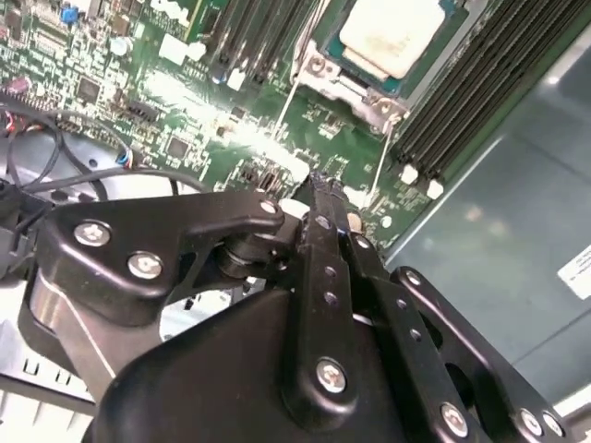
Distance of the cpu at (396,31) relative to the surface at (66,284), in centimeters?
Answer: I'd say 18.8 cm.
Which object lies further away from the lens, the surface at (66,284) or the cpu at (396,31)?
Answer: the cpu at (396,31)
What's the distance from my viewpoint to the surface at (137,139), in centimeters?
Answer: Somewhere near 22.7 cm.
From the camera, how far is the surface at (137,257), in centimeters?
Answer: Looks like 7.0 cm.
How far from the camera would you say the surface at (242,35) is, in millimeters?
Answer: The depth is 193 mm.
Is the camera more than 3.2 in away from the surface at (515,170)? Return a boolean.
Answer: True
